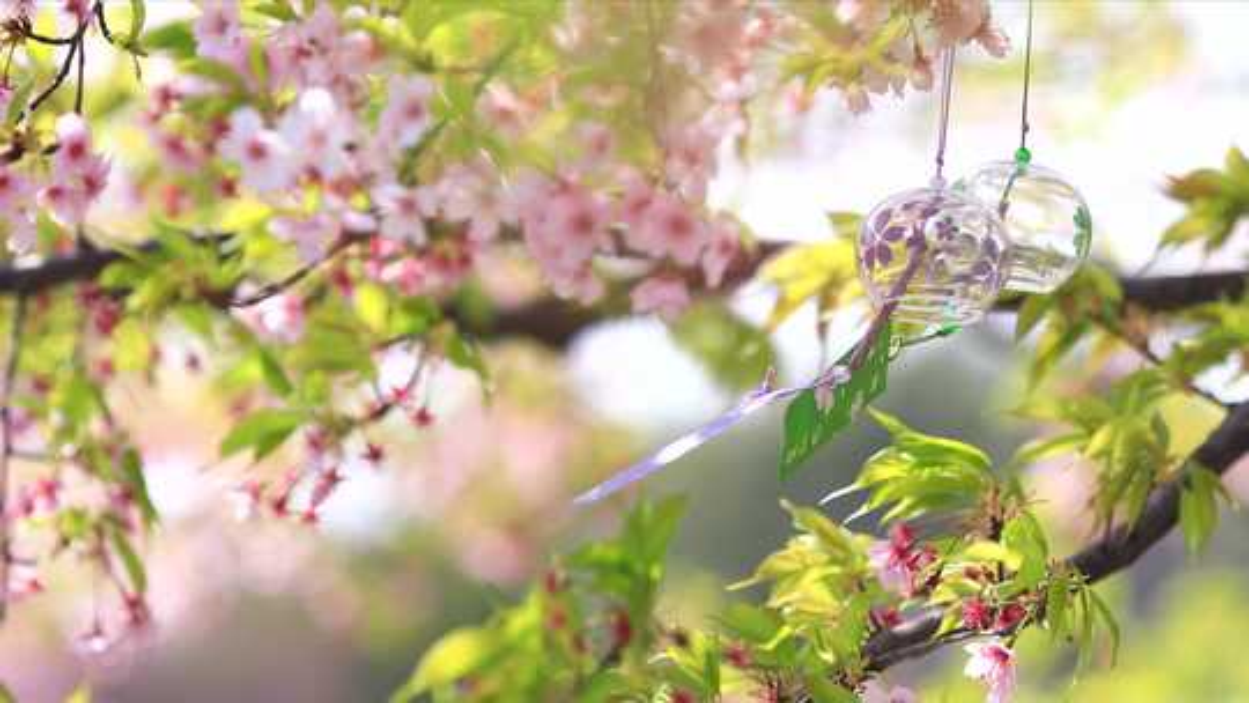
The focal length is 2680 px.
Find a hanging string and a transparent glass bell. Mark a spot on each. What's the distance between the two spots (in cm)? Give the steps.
Hanging string: pixel (944, 116), depth ≈ 136.6 cm
Transparent glass bell: pixel (933, 257), depth ≈ 130.7 cm
Gap across the image ≈ 7.5 cm
Depth gap = 136.6 - 130.7 = 5.9 cm
Total distance = √(gap across the image² + depth gap²) = √(7.5² + 5.9²) = 9.5 cm
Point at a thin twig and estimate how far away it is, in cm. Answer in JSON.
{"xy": [294, 274], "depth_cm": 164.8}
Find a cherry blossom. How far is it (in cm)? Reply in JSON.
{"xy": [72, 174], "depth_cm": 147.5}
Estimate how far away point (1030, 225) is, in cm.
138.3
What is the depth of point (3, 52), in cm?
139.4
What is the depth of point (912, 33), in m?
1.425
